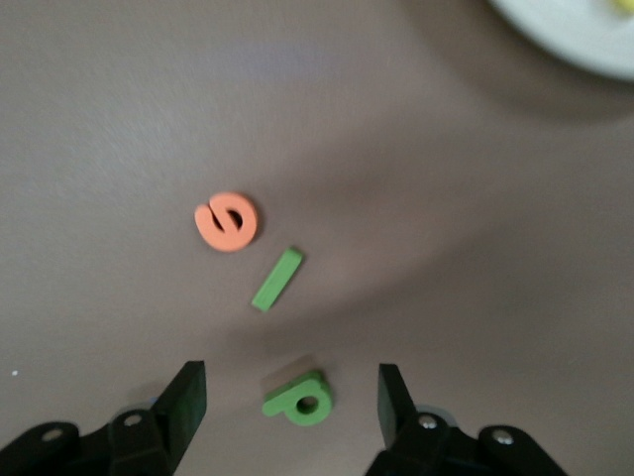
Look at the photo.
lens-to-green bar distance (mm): 176
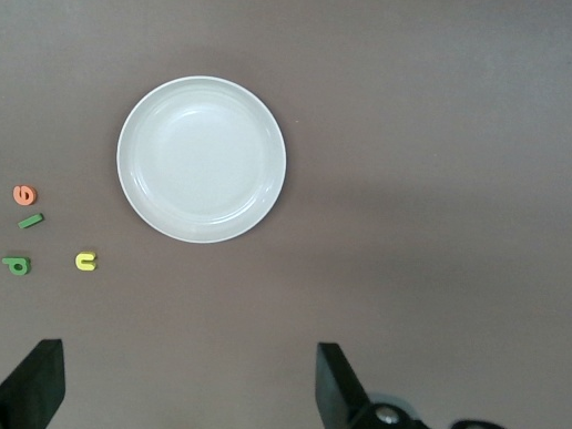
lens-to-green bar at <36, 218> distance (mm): 548
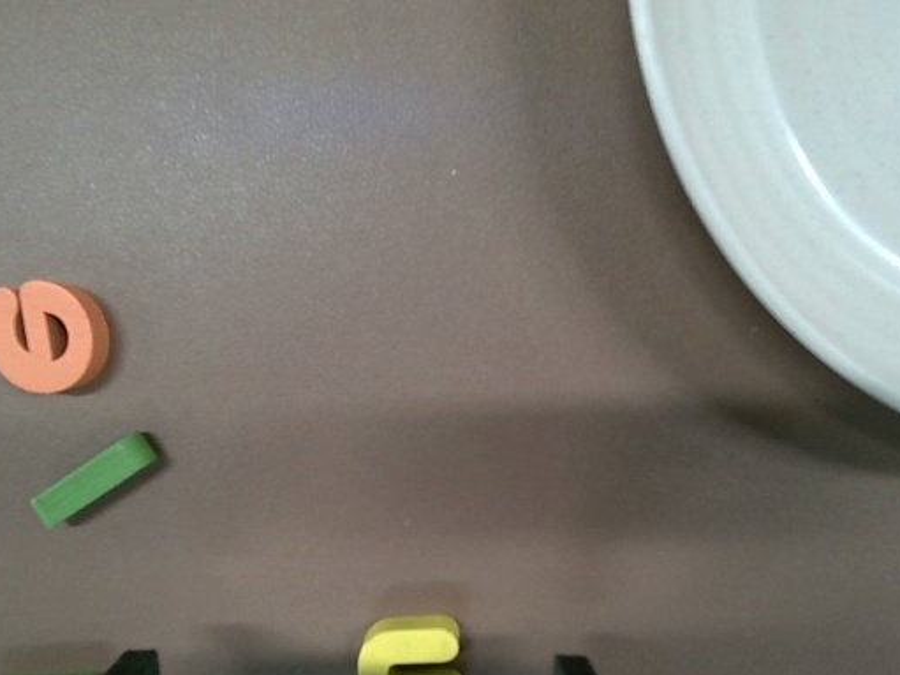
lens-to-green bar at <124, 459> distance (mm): 157
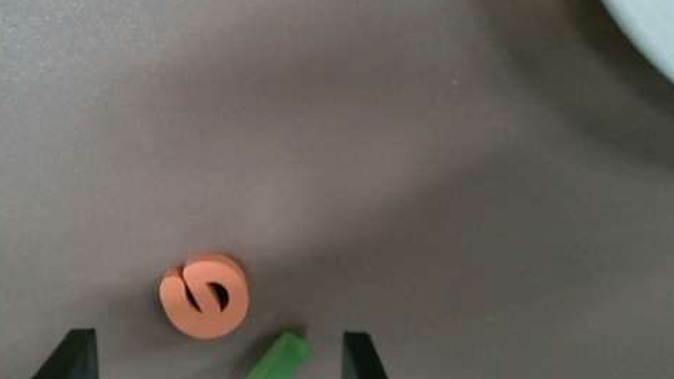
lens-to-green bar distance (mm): 174
